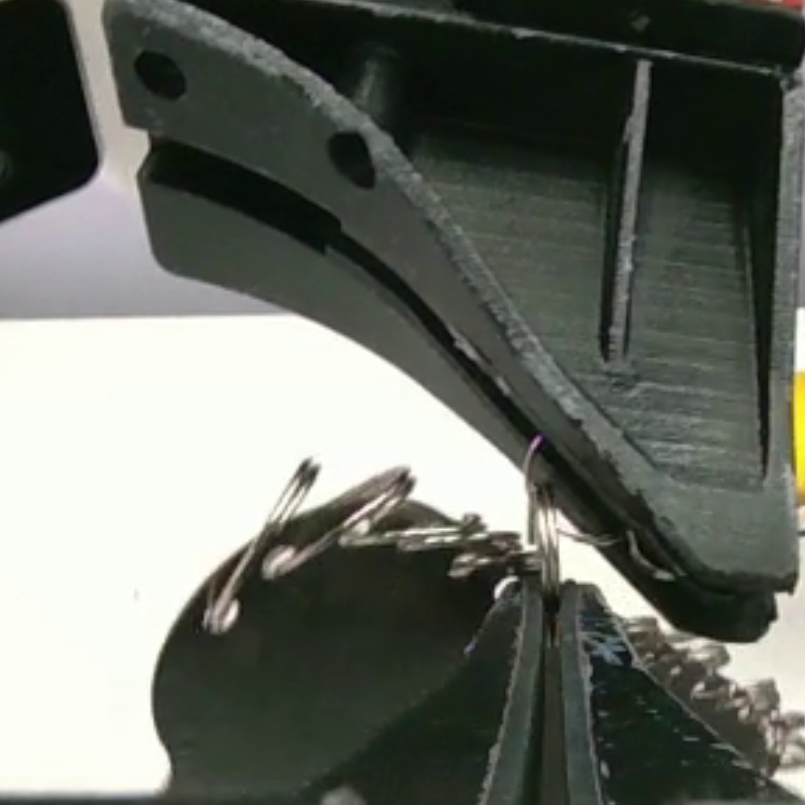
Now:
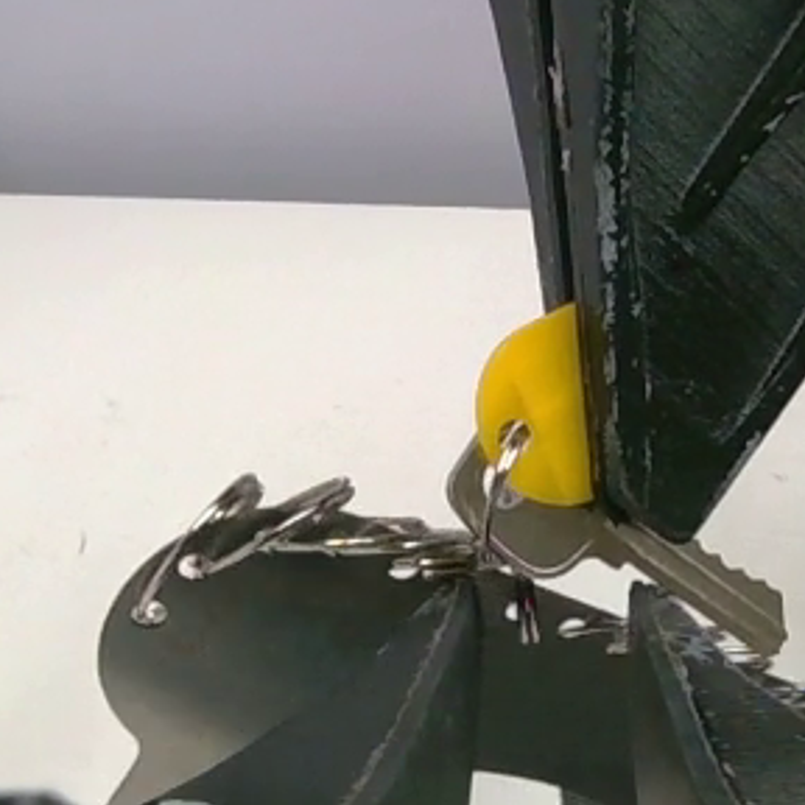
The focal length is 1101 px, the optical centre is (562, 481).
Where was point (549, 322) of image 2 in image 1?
moved
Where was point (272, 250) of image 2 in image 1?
[286, 354]
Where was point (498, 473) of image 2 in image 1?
moved
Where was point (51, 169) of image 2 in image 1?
[77, 301]
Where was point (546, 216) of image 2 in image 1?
moved
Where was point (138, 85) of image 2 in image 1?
hidden
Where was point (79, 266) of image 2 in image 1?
[112, 376]
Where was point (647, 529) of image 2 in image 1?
moved
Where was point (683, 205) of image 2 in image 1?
moved
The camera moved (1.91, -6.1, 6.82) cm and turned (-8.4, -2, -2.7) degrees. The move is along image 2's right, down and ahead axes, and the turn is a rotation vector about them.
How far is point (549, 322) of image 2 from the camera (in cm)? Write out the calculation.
In image 1: it moved, so can't triangulate
Estimated depth ≈ 12.5 cm
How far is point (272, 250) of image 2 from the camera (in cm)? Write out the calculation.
In image 1: (286, 354)
Lens distortion: small
Corrected for the turn = (286, 354) rotated by (8.4, 2, 2.7) degrees = (329, 176)
Disparity in y = 176 - 250 = -74 px
Pixels from centre = 176 - 481 = -305 px
Depth = (focal length × move down - pixels from centre × move ahead) / disparity = (1101 × (-6.1) - (-305) × 6.82) / (-74) = (-6716.1 - (-2080.1)) / (-74) = -4636 / (-74) = 62.6 cm
